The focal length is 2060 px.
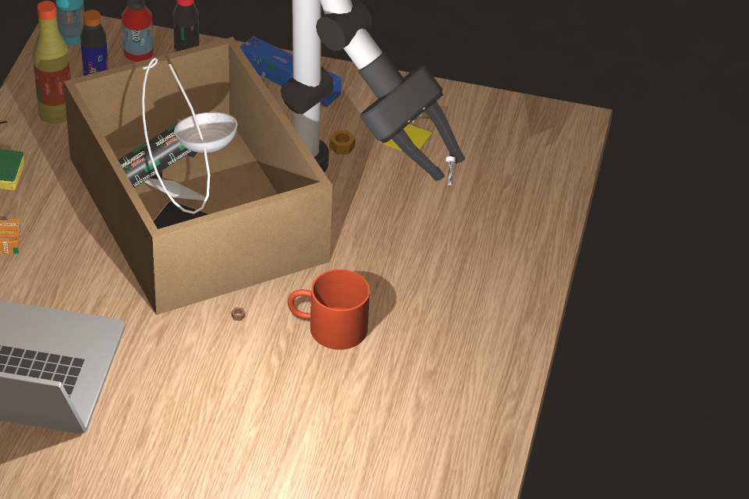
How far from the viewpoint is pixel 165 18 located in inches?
191.26

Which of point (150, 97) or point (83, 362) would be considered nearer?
point (83, 362)

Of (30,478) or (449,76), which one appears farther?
(449,76)

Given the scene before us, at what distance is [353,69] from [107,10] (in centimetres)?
134.0

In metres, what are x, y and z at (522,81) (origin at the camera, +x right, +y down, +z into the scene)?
(0.340, -0.387, 4.745)

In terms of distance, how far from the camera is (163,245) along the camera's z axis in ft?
10.313

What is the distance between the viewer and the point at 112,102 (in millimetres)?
3433

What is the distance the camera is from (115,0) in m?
4.899

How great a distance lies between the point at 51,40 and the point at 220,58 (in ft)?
0.926

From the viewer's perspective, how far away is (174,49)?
369.1cm

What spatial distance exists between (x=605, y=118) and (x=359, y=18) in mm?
625

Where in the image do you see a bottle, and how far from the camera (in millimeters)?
[50, 66], 3466 millimeters

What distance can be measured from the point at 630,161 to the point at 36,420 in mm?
1911

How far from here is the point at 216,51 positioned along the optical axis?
3.461m

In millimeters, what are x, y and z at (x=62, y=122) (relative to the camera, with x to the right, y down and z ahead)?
(-539, -220, 3556)

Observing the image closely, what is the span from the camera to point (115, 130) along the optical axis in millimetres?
3477

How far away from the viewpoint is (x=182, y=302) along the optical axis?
324.7 cm
